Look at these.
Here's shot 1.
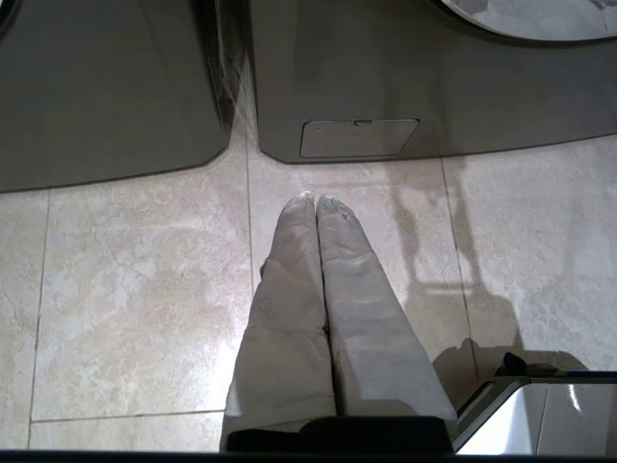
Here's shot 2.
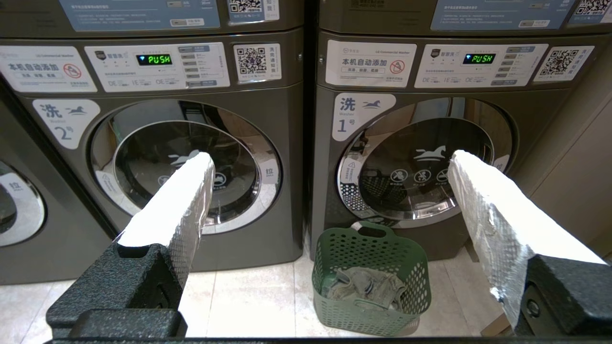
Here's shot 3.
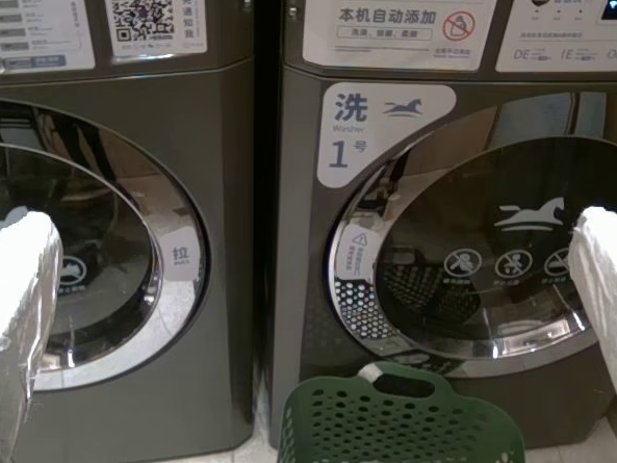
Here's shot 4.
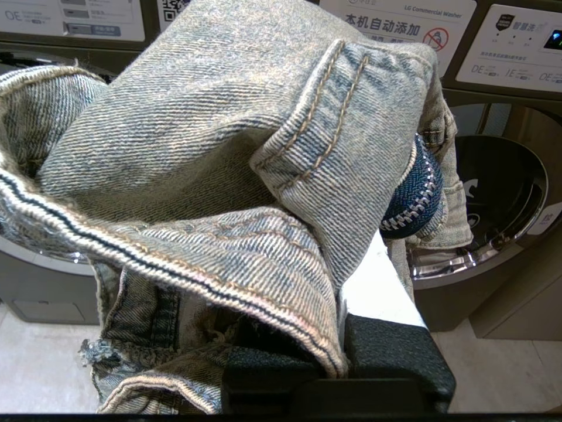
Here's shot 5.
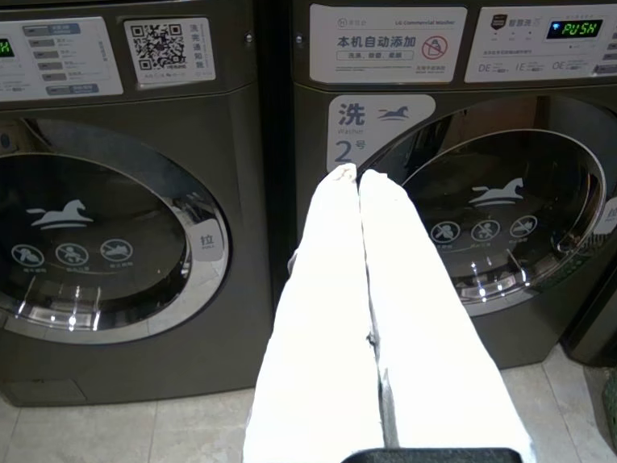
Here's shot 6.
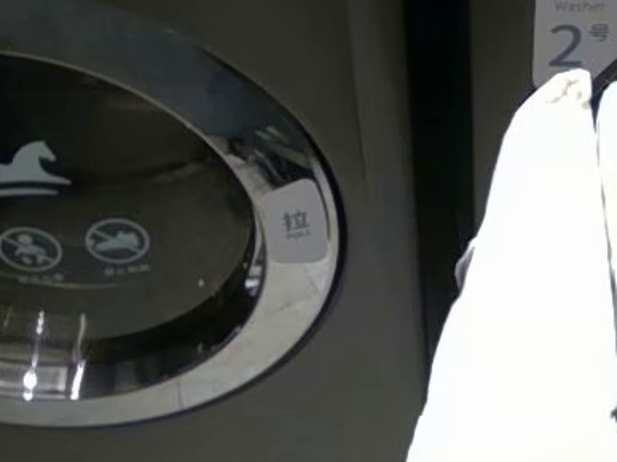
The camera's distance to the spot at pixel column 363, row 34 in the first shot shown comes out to 424 millimeters.
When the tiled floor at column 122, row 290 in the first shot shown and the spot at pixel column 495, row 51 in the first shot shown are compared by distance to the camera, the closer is the spot at pixel column 495, row 51 in the first shot shown.
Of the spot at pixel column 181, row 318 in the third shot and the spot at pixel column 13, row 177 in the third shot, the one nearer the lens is the spot at pixel column 13, row 177 in the third shot.
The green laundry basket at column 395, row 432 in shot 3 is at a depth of 1185 millimeters.
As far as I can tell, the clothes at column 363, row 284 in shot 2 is 1188 millimeters from the camera.
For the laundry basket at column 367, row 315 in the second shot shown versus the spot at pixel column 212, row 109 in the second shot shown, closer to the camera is the spot at pixel column 212, row 109 in the second shot shown.
